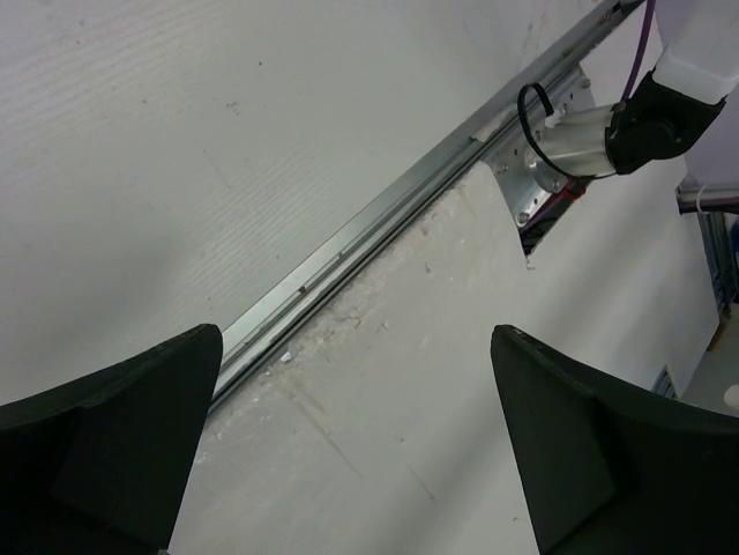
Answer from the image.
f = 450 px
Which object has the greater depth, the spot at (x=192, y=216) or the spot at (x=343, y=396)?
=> That's the spot at (x=343, y=396).
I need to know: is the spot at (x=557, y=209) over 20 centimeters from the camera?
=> Yes
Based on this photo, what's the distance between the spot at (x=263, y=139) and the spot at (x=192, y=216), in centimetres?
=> Somewhere around 7.4 centimeters.
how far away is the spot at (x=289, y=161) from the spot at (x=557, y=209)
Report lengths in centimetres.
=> I'd say 33.4 centimeters.
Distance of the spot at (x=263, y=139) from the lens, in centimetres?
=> Roughly 31.3 centimeters from the viewpoint.
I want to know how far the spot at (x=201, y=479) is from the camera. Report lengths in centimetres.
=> The camera is 30.4 centimeters from the spot at (x=201, y=479).
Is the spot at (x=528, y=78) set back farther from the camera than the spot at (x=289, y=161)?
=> Yes
